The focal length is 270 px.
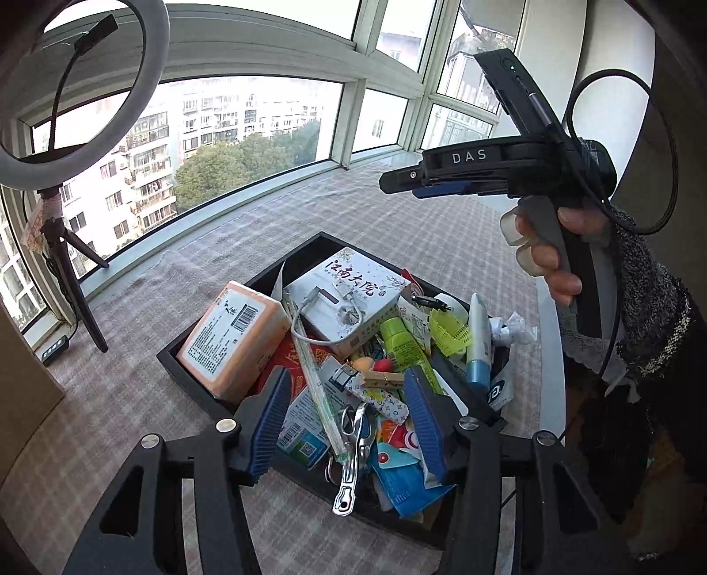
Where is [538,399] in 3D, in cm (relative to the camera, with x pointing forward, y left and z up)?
(33.5, -30.2, -15.7)

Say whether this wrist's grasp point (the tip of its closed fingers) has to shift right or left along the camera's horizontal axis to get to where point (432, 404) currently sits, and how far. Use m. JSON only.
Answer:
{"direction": "right", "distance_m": 0.030}

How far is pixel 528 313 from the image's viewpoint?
485 millimetres

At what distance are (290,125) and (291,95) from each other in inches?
3.55

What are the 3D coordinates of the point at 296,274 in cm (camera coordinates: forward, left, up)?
(41.1, 8.2, 3.9)

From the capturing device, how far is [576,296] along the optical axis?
138 mm

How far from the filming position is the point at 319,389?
0.240 metres

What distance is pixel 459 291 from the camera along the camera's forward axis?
48.5cm

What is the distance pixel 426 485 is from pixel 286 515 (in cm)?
13.4

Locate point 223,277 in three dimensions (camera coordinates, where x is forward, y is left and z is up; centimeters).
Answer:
(39.9, 20.1, 3.7)

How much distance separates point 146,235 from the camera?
401mm

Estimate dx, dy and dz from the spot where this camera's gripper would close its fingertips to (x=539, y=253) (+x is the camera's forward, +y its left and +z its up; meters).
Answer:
(0.019, -0.129, 0.067)

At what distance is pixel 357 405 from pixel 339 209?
493 millimetres

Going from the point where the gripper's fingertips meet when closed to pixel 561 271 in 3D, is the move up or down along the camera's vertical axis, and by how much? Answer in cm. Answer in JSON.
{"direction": "up", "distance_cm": 5.4}

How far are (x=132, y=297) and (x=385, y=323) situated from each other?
1.264 ft

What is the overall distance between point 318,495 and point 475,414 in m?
0.174

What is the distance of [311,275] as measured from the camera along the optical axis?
354 millimetres

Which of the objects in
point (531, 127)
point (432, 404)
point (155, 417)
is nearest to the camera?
point (432, 404)

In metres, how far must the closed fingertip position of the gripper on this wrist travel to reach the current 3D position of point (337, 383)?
0.131

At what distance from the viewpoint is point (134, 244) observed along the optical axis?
1.248ft

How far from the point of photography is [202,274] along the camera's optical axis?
388 millimetres

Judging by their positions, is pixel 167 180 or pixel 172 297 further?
pixel 167 180

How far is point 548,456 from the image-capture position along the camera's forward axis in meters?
0.054

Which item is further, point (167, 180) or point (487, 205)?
point (487, 205)

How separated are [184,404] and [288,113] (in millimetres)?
686

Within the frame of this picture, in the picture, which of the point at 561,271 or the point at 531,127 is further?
the point at 561,271

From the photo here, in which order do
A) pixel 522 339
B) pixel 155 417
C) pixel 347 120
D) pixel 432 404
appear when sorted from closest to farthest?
1. pixel 432 404
2. pixel 155 417
3. pixel 522 339
4. pixel 347 120
